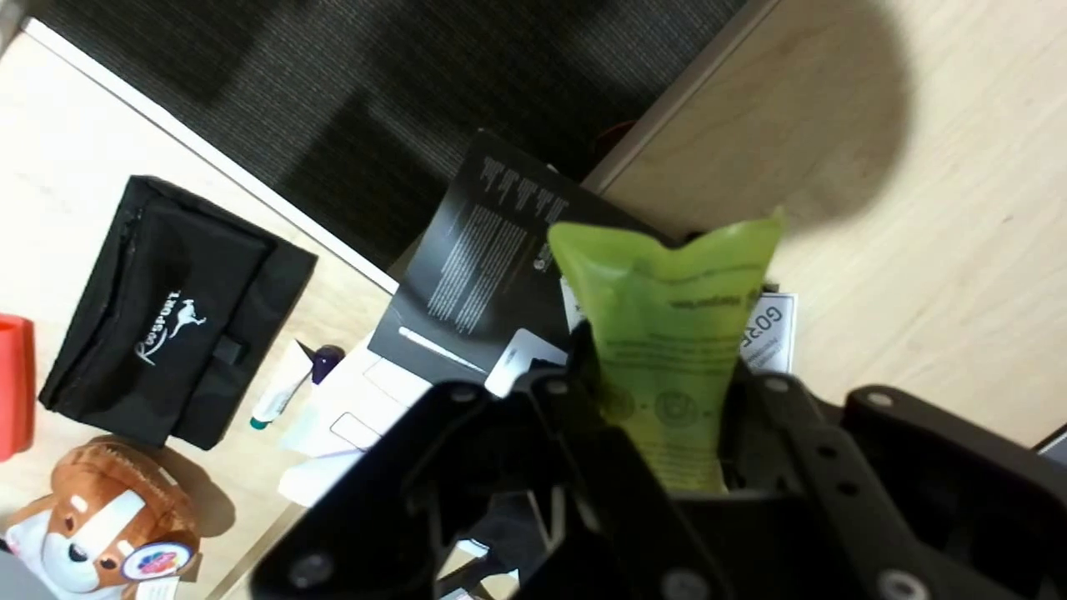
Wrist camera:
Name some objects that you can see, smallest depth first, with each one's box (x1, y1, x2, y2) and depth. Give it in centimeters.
1. black fabric pouch: [40, 177, 316, 449], 36.0 cm
2. red plastic object: [0, 314, 35, 462], 37.0 cm
3. brown plush dog: [3, 442, 200, 600], 37.2 cm
4. dark purple object: [312, 345, 345, 385], 39.6 cm
5. small white tube: [250, 340, 313, 430], 39.6 cm

